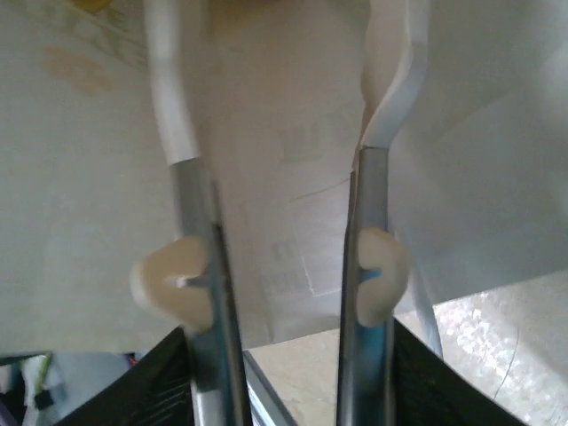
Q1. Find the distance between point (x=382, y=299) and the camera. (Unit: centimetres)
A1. About 6.8 cm from the camera.

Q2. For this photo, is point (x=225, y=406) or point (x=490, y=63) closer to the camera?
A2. That's point (x=225, y=406).

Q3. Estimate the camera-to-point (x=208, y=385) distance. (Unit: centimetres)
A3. The camera is 6.9 cm from point (x=208, y=385).

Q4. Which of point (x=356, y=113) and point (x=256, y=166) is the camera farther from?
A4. The farther one is point (x=256, y=166).

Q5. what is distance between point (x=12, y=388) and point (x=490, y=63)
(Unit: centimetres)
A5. approx 95.0 cm

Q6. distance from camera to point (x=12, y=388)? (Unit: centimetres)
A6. It's 70.4 cm away.

